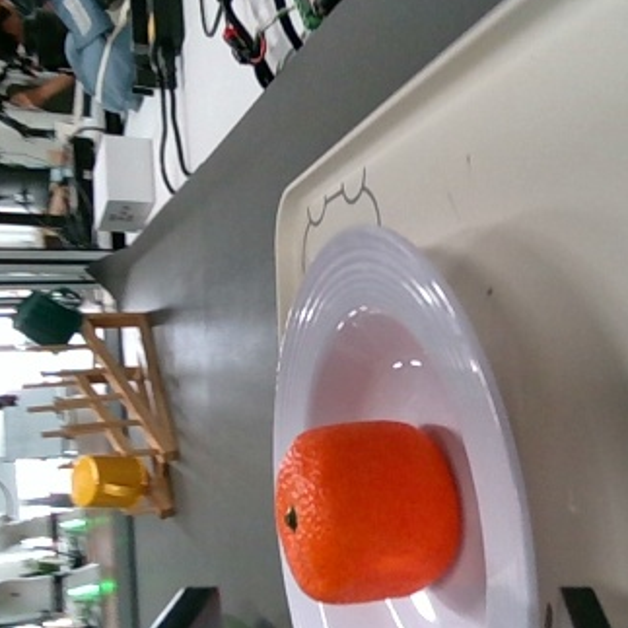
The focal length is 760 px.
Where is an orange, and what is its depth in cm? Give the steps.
Pixel: (366, 500)
Endpoints: (276, 522), (457, 499)
Size in the image = √((457 − 276)² + (522 − 499)²) = 182 px
Physical size ≈ 6.5 cm
Depth = focal length × physical size ÷ size in the image = 760 × 6.5 ÷ 182 = 27.1 cm
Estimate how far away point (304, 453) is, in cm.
26.1
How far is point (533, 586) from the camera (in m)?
0.182
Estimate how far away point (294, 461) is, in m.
0.264
